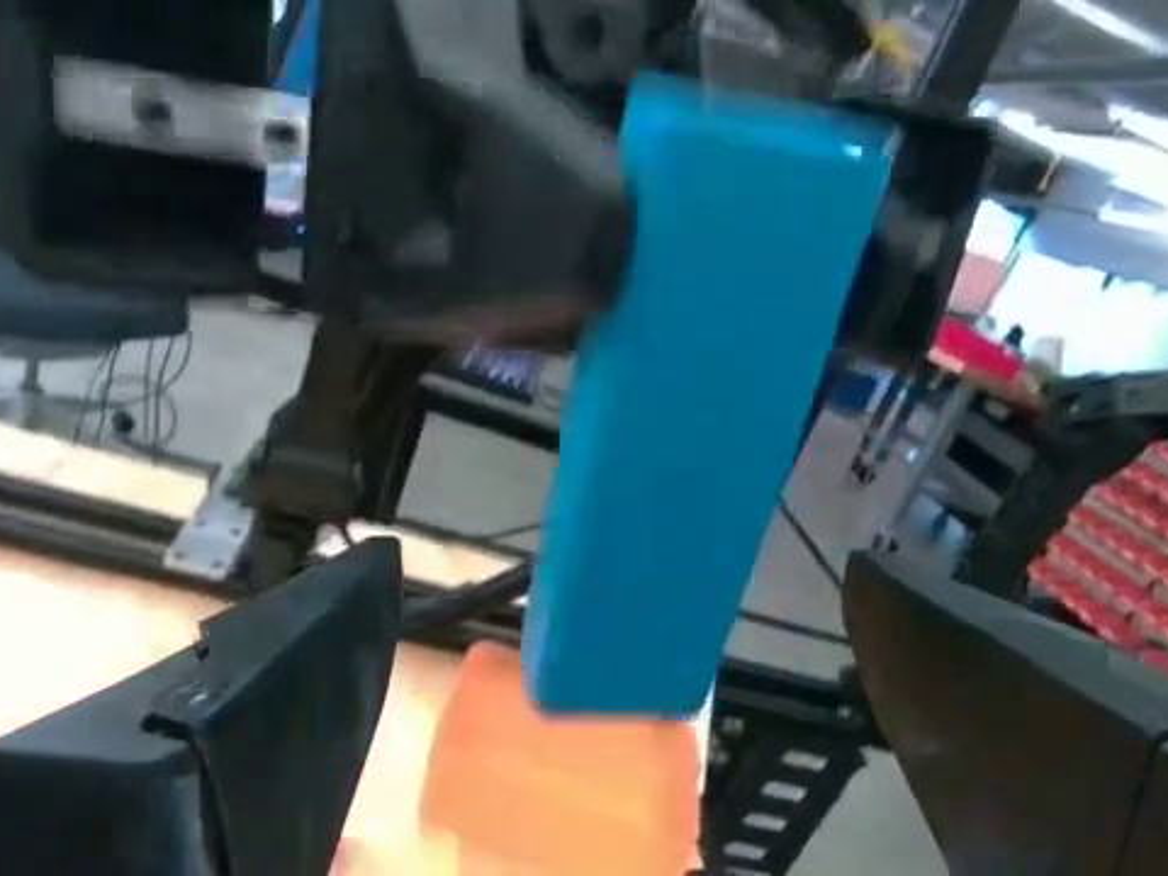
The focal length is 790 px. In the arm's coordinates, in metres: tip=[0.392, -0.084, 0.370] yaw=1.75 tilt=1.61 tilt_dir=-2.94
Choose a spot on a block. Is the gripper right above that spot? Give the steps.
Block: pixel (714, 388)
Spot straight below the gripper: below the image
Gap right in the image: about -0.004 m
Gap up in the image: about -0.013 m (as if seen from straight overhead; perspective puts the point's pixel above the landing spot)
Image right, in the arm's axes = (cos(yaw), sin(yaw)) = (cos(1.75), sin(1.75)) = (-0.178, 0.984)
Image up, in the arm's axes = (-sin(yaw), cos(yaw)) = (-0.984, -0.178)
Move = gap right * image right + gap up * image up = -0.004 * (-0.178, 0.984) + (-0.013) * (-0.984, -0.178) = (0.014, -0.002) m
Target = tip + move = (0.392, -0.084) + (0.014, -0.002) = (0.406, -0.086) m
Distance to move = sqrt(0.014^2 + (-0.002)^2) = 0.014 m
Lined up (within 0.02 m)? 0.014 < 0.02, so yes
